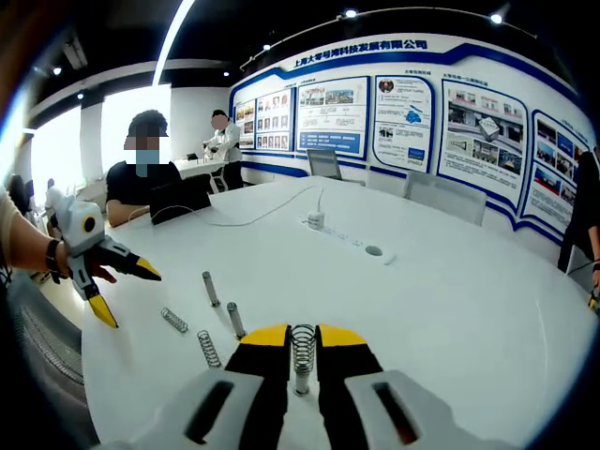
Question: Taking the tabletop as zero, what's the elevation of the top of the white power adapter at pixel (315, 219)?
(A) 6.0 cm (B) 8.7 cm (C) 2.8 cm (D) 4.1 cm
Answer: (D) 4.1 cm

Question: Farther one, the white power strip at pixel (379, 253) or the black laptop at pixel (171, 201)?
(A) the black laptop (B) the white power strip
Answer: (A) the black laptop

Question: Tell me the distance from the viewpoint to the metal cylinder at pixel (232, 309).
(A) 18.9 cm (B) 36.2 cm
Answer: (A) 18.9 cm

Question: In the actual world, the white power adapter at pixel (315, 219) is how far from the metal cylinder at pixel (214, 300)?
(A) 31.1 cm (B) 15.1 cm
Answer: (A) 31.1 cm

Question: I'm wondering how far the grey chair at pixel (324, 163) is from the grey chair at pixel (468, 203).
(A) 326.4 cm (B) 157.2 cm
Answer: (B) 157.2 cm

